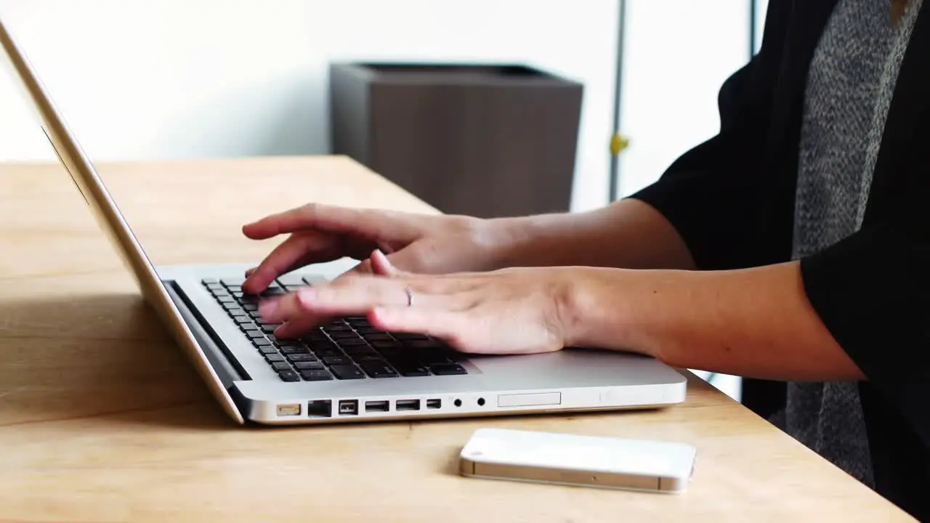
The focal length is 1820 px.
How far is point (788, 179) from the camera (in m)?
1.37
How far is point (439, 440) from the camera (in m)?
0.95
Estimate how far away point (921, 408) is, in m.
1.01
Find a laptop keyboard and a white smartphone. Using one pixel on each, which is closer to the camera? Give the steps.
Laptop keyboard: at (332, 343), depth ~ 105.7 cm
White smartphone: at (578, 460), depth ~ 90.4 cm
Compare the depths: 90.4 < 105.7
Closer to the camera: white smartphone
